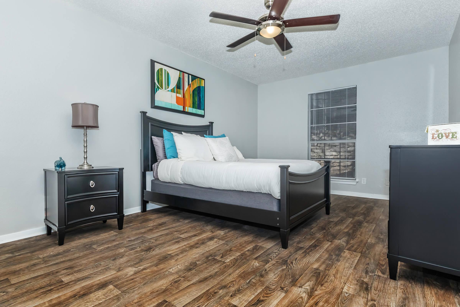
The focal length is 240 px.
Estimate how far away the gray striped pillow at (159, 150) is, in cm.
335.0
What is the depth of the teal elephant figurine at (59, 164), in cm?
222.5
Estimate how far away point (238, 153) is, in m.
3.968
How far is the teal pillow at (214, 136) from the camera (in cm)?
375.8
